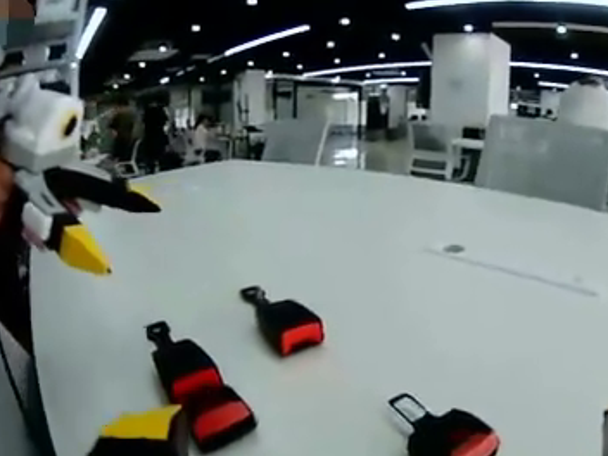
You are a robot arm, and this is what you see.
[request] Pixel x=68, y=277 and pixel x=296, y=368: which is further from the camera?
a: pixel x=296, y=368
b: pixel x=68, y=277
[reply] b
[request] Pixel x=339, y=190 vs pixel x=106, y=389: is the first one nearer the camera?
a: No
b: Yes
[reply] a
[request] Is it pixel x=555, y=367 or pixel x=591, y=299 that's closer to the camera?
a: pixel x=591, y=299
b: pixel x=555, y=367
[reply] b
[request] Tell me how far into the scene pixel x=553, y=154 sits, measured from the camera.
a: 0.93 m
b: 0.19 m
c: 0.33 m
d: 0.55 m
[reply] a
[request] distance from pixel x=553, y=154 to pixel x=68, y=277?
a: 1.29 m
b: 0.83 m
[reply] a
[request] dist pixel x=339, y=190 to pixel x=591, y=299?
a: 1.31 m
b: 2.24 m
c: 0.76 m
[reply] c
